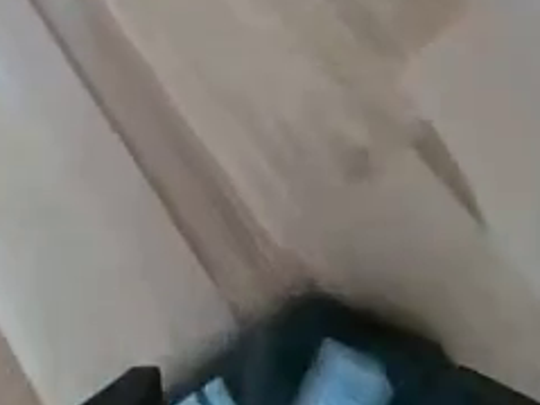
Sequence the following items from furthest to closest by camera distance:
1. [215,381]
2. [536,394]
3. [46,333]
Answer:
[46,333] → [215,381] → [536,394]

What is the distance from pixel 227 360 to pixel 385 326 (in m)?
0.037

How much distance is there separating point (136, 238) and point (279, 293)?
1.74 inches

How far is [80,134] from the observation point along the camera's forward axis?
0.203 m

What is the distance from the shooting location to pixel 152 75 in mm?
191

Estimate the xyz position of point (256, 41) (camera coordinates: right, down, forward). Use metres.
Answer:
(-0.003, -0.037, 0.176)

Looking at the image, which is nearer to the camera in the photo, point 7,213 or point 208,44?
point 208,44

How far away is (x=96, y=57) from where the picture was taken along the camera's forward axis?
0.201 m

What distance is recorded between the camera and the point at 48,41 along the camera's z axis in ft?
0.687

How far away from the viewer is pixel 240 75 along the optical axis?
0.584 ft

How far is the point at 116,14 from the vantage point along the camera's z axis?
0.197 metres

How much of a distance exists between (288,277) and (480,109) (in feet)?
0.181

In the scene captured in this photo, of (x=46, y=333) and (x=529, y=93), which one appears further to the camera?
(x=46, y=333)

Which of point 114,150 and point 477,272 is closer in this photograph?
point 477,272

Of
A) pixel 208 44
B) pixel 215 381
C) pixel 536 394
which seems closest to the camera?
pixel 536 394

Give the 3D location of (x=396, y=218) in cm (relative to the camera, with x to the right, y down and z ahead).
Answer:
(2.7, 0.4, 15.7)

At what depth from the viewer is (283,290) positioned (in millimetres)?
170

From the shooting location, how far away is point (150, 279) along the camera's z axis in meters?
0.189

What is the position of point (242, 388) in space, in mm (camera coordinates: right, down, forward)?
(-6, 40, 155)

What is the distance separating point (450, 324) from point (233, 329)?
52mm

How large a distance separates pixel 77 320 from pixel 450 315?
104 millimetres

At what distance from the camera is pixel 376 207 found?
160 mm
